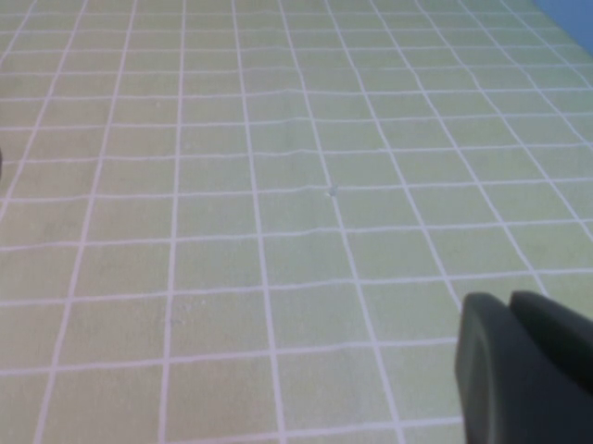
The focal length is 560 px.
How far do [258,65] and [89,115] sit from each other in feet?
0.531

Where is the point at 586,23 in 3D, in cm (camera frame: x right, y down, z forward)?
(31.3, -22.6, 60.6)

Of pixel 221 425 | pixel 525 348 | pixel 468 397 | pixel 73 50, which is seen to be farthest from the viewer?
pixel 73 50

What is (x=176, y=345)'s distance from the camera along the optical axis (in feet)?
0.951

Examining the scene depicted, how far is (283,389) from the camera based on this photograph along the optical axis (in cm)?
27.4

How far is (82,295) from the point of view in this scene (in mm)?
311

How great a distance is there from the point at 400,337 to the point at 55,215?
22.5 centimetres

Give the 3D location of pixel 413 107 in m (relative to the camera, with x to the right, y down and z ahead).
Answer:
(0.102, -0.109, 0.486)

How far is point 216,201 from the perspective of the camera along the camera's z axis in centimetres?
37.9

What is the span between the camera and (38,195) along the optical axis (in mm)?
370

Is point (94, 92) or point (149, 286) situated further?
point (94, 92)

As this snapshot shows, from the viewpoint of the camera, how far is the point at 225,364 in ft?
0.928

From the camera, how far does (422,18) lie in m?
0.625

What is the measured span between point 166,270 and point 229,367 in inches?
3.09

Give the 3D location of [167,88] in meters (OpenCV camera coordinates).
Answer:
(-0.108, -0.124, 0.480)

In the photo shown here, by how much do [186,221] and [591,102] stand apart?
391 millimetres

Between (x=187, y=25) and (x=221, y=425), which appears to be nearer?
(x=221, y=425)

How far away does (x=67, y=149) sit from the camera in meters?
0.408

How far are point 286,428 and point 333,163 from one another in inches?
8.58

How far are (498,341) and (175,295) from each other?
0.830 feet

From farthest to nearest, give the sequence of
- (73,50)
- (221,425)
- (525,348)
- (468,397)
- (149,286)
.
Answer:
(73,50) → (149,286) → (221,425) → (468,397) → (525,348)

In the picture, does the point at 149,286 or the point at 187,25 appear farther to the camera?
the point at 187,25

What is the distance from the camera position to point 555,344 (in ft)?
0.261
